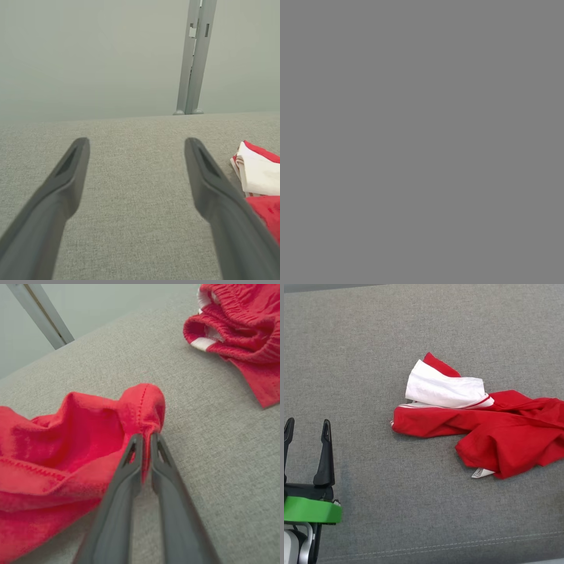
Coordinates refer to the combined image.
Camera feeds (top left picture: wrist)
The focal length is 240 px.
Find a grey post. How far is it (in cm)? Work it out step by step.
Location: (201, 37)
Edges: (185, 37), (209, 40)
Span in the image = √((209 − 185)² + (40 − 37)²) = 24 px
Real span ≈ 7.2 cm
Distance = focal length × real span ÷ span in the image = 240 × 7.2 ÷ 24 = 72.0 cm
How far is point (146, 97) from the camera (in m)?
0.738
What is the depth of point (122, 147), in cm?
34.5
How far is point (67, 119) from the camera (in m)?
0.737
